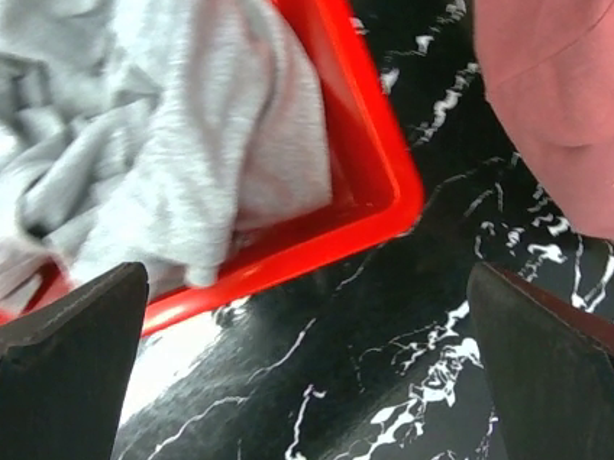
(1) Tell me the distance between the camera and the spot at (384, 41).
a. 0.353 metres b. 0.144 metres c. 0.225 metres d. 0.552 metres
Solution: a
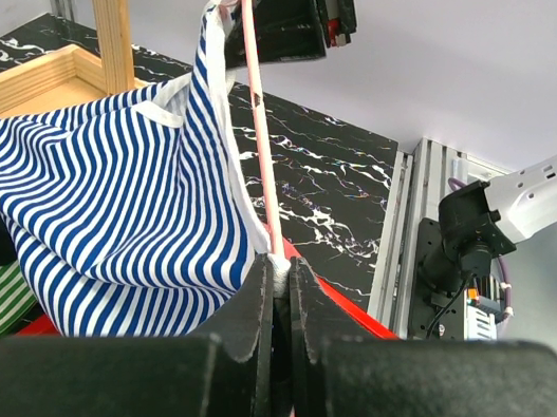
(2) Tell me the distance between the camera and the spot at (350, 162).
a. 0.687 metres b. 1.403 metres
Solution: a
